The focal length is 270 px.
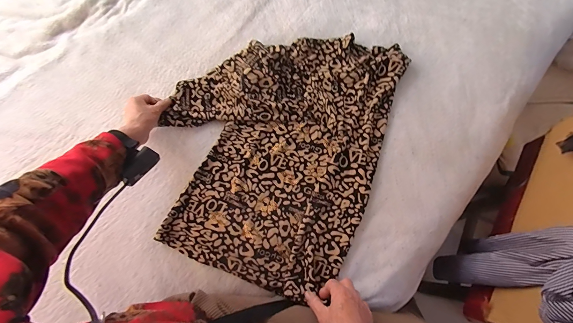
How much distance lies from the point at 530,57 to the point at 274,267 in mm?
726

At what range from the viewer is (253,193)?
1.794 ft

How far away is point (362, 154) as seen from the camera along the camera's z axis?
1.779ft

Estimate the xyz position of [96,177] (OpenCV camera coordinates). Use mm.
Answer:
(-279, 23, 397)

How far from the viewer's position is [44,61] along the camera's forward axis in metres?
0.662

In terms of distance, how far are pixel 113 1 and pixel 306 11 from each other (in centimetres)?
49.9

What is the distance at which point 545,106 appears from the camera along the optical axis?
909 millimetres

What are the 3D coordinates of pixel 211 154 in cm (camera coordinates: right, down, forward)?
(-15.9, -1.4, 57.1)

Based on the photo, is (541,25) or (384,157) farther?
(541,25)

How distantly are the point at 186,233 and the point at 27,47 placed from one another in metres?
0.632

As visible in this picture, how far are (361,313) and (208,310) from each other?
0.735 ft

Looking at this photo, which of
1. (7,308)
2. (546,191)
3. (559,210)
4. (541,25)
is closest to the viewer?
(7,308)

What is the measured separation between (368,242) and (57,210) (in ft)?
1.596

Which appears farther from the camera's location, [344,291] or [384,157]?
[384,157]

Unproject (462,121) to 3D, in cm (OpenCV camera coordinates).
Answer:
(37.1, -8.4, 56.9)

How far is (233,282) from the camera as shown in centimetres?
51.7

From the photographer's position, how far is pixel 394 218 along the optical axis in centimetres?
52.9

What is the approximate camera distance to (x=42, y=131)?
0.606 metres

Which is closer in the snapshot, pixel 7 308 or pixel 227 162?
pixel 7 308

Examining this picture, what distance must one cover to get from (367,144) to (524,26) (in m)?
0.472

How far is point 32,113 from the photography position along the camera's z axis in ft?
2.018

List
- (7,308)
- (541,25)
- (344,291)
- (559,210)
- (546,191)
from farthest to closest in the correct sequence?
(541,25), (546,191), (559,210), (344,291), (7,308)

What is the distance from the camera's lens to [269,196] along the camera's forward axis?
1.792 ft
